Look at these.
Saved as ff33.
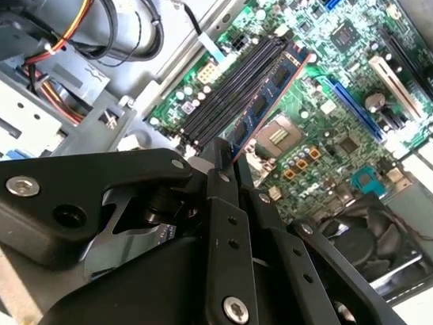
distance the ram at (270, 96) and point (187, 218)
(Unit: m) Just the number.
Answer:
0.068
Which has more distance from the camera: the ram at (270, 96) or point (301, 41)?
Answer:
point (301, 41)
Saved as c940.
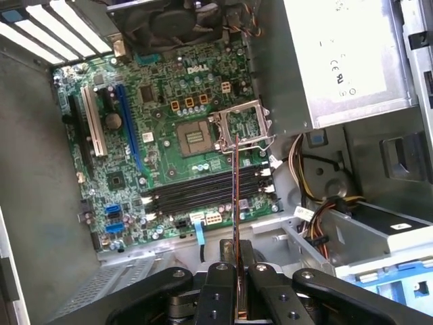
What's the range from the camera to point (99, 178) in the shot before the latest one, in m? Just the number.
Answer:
0.084
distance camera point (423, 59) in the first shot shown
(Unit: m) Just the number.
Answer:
0.307
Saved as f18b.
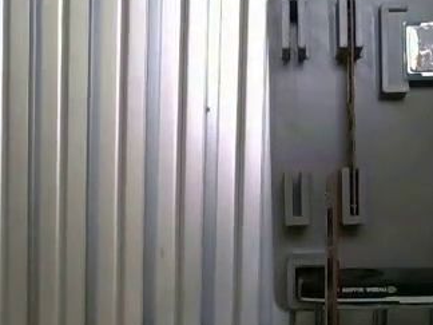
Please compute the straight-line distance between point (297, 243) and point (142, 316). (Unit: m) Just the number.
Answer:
0.117
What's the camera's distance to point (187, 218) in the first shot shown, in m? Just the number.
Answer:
0.111
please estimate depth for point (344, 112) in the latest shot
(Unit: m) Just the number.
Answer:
0.346
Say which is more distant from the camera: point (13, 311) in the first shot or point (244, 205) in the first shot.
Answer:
point (244, 205) in the first shot
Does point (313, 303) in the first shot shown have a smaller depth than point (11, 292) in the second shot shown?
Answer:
yes
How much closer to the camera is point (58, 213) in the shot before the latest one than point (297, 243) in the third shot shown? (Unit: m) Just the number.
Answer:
0.050
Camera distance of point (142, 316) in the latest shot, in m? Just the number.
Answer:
0.359
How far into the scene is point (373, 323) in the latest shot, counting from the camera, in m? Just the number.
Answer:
0.339
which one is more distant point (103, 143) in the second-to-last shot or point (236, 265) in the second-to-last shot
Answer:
point (103, 143) in the second-to-last shot
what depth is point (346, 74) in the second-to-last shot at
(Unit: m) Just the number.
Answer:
0.198
